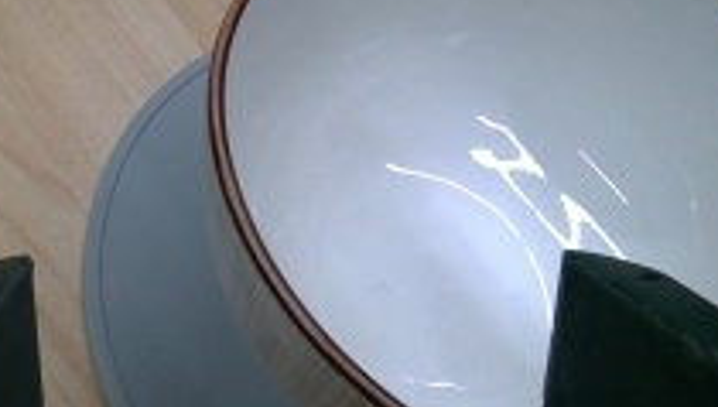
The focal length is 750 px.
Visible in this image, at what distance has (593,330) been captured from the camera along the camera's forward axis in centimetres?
9.1

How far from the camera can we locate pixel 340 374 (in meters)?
0.096

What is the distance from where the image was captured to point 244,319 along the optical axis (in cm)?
11.7

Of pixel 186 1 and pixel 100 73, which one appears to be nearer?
pixel 100 73

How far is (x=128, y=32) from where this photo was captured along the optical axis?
7.84 inches

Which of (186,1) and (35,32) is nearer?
(35,32)

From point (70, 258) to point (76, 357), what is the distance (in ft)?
0.078

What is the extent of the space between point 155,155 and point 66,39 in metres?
0.046

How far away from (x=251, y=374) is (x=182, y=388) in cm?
1.5

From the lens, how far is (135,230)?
0.166 meters

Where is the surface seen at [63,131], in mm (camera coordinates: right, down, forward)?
(-74, -18, 178)

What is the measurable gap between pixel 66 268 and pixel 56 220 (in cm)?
1.3

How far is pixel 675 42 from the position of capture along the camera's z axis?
0.159 m

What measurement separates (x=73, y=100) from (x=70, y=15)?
0.094ft

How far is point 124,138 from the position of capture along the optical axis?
0.178 meters

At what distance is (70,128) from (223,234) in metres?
0.089

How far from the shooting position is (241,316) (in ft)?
0.386

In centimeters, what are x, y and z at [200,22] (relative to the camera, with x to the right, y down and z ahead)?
(-4.5, -5.1, 20.9)

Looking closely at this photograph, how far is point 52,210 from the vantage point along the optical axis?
16.7 centimetres

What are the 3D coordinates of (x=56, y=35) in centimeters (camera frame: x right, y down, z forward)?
(-8.1, -4.5, 19.2)
